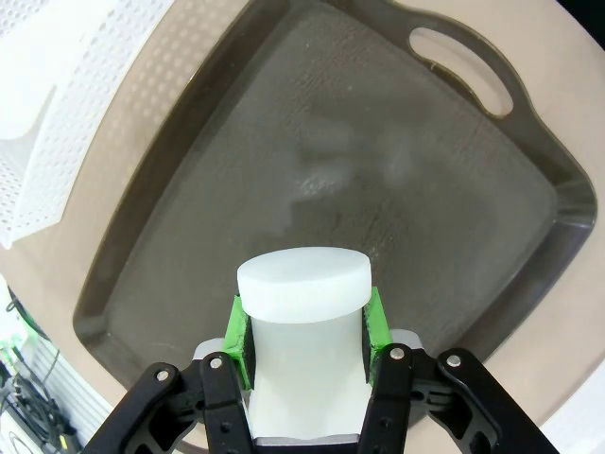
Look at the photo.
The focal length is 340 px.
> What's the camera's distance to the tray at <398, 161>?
Around 9.0 inches.
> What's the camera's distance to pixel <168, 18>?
Around 9.6 inches.
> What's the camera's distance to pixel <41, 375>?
Around 21.4 inches.
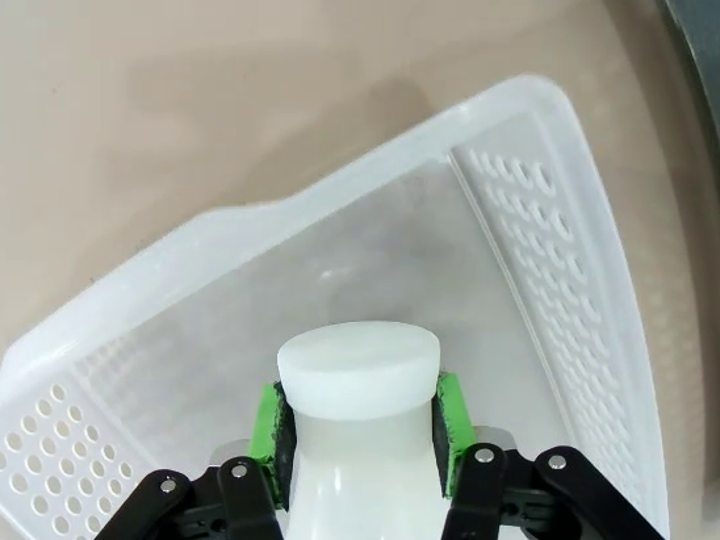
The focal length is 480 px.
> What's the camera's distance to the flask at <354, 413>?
Around 4.9 inches.
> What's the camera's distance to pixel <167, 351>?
Around 6.7 inches.
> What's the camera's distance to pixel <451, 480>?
Around 4.2 inches.
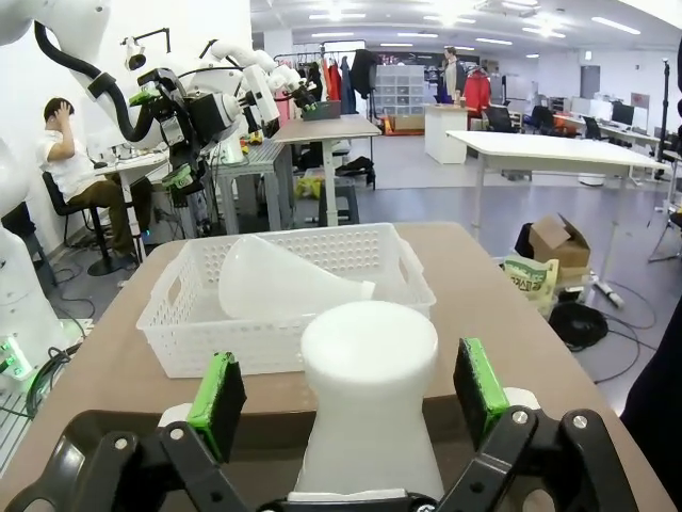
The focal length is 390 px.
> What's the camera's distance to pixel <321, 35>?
Around 186.9 inches.
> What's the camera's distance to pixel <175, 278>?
Around 17.4 inches.
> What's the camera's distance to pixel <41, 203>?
Around 104.3 inches.
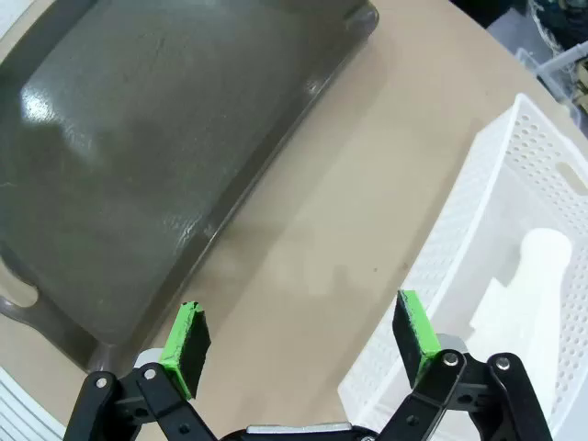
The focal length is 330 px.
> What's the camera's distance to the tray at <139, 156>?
Around 9.9 inches.
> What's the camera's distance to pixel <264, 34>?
Around 10.8 inches.
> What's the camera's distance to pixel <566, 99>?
Around 57.0 inches.
